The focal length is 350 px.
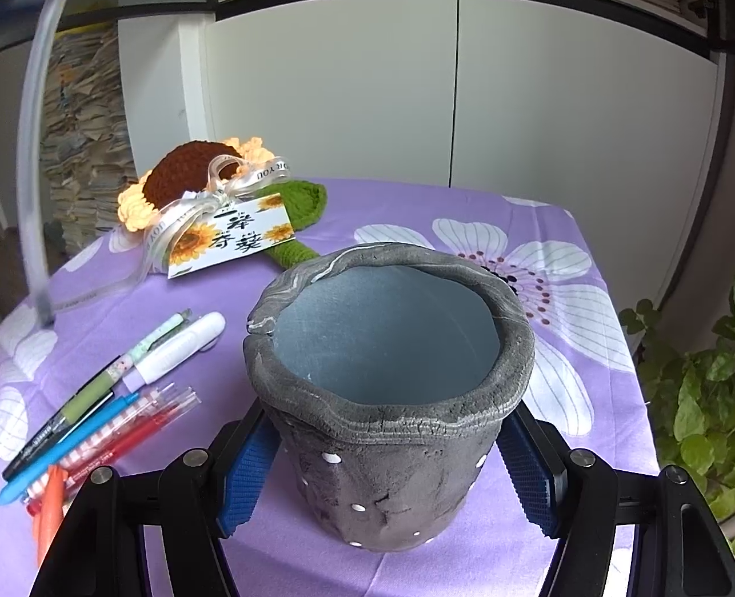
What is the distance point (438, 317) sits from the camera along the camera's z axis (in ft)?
0.345

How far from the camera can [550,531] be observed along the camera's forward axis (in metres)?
0.062

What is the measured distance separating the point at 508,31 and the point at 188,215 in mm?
553

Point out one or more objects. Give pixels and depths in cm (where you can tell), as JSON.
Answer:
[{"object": "table", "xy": [450, 213], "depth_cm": 36.6}, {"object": "grey pot", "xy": [392, 396]}]

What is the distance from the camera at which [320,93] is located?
580 millimetres

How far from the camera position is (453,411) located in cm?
6.8

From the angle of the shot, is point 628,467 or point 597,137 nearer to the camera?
point 628,467

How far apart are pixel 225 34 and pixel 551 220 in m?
0.706

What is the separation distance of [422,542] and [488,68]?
0.629 metres

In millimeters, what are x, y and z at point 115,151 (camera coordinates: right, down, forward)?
(-780, -444, 810)

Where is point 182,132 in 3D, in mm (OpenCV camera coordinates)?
(-409, -358, 631)

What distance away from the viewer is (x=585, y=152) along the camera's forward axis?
0.504 meters

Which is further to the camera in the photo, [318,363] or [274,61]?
[274,61]

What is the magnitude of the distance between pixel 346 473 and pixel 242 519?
0.105ft

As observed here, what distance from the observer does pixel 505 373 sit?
0.245 feet

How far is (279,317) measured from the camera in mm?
93

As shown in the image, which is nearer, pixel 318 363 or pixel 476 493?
pixel 318 363

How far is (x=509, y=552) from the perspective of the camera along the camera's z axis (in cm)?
10.9
